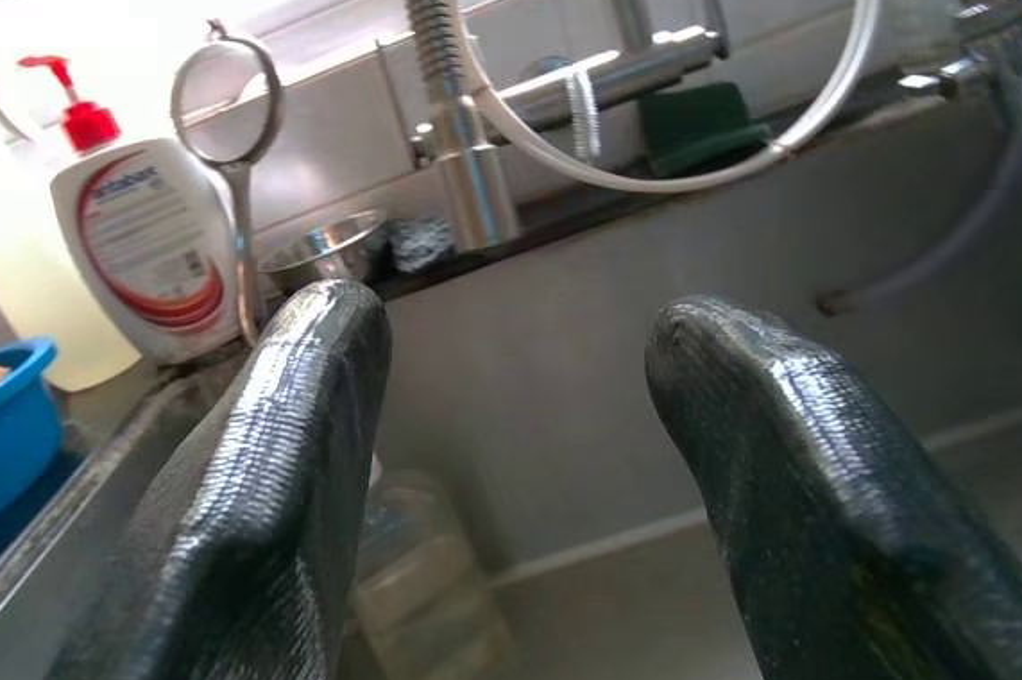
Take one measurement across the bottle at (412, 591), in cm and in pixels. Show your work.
Physical size ≈ 7.8 cm
Opposite edges: (357, 617), (477, 561)
Size in pixels = sqrt((477 - 357)^2 + (617 - 561)^2) = 132 px
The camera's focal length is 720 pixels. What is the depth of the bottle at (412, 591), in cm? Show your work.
Depth = focal length * physical size / size in pixels = 720 * 7.8 / 132 = 42.5 cm
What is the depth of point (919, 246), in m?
0.419
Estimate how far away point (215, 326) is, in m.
0.429
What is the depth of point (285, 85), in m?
0.453
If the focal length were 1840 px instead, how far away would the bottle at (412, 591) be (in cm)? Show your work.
Depth = focal length * physical size / size in pixels = 1840 * 7.8 / 132 = 108.7 cm
